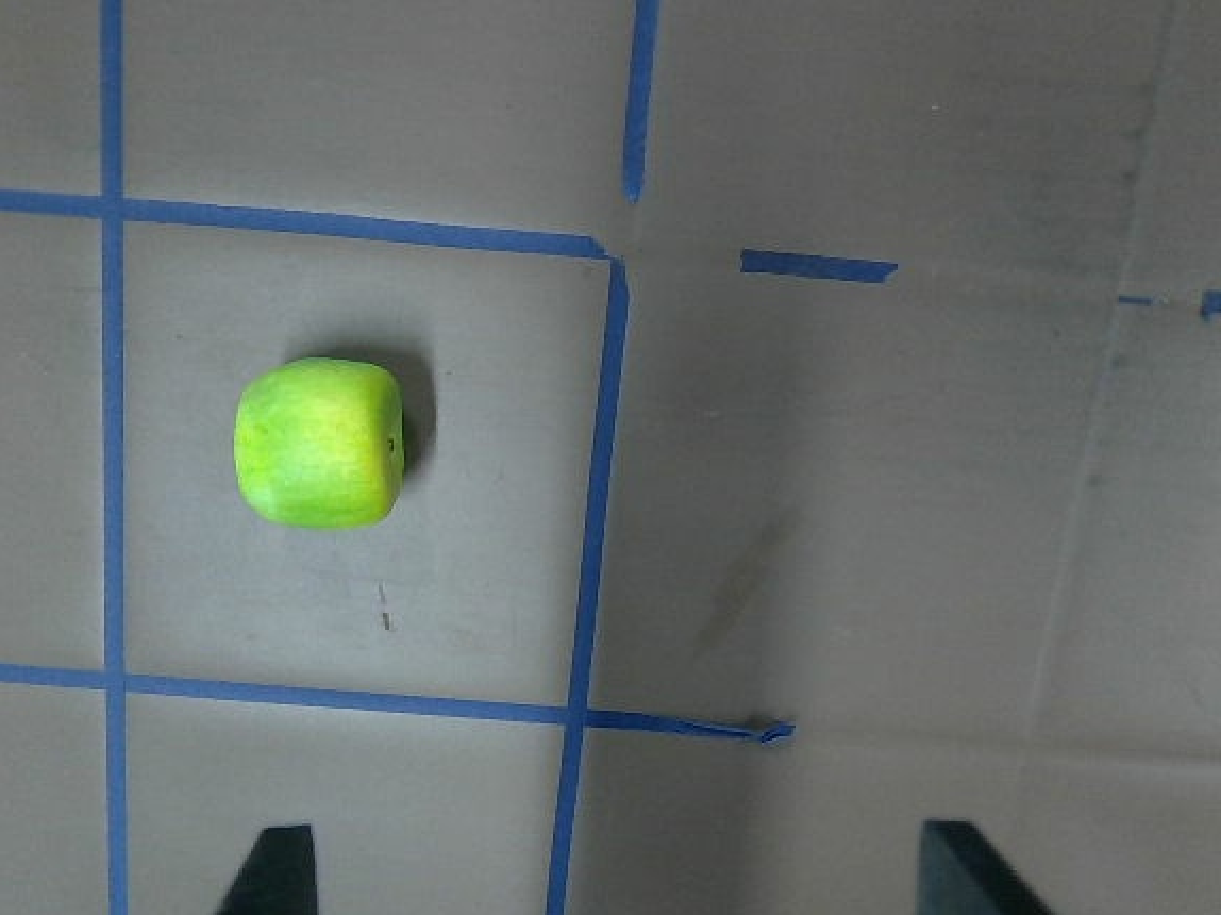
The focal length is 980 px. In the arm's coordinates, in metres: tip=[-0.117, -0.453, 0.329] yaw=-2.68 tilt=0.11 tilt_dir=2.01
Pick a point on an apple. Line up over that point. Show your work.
Apple: pixel (320, 422)
Spot straight below the gripper: (573, 454)
Gap right in the image ~ -0.108 m
Gap up in the image ~ 0.028 m
Image right, in the arm's axes = (cos(yaw), sin(yaw)) = (cos(-2.68), sin(-2.68)) = (-0.895, -0.445)
Image up, in the arm's axes = (-sin(yaw), cos(yaw)) = (0.445, -0.895)
Move = gap right * image right + gap up * image up = -0.108 * (-0.895, -0.445) + 0.028 * (0.445, -0.895) = (0.109, 0.023) m
Target = tip + move = (-0.117, -0.453) + (0.109, 0.023) = (-0.008, -0.430) m
Length of the move = sqrt(0.109**2 + 0.023**2) = 0.111 m
Lined up to begin with (within 0.02 m)? 0.111 >= 0.02, so no
